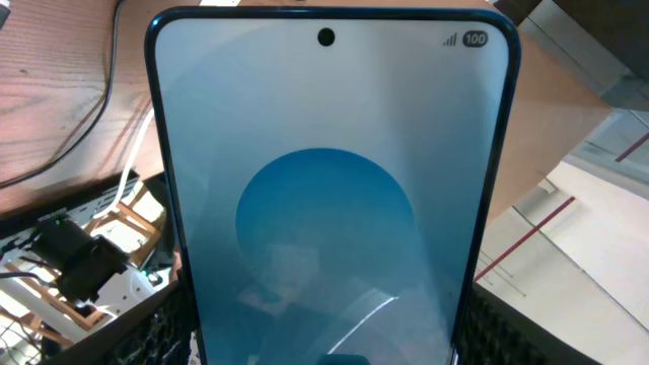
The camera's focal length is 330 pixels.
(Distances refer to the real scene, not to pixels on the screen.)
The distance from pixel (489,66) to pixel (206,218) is 73 millimetres.
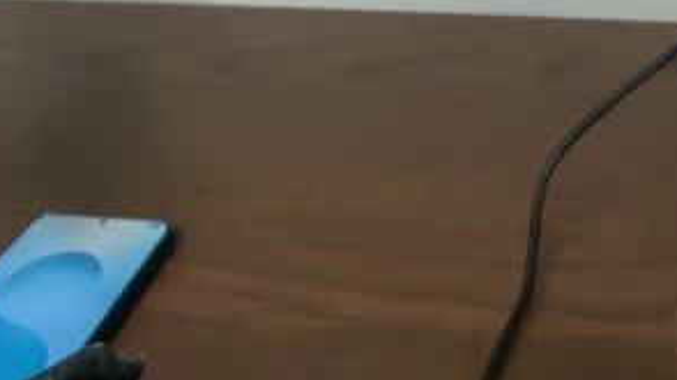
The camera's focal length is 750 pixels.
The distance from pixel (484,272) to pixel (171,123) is 237 millimetres.
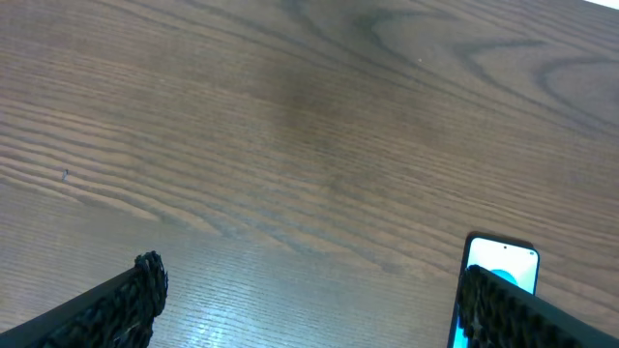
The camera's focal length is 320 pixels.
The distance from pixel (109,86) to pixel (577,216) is 509 millimetres.
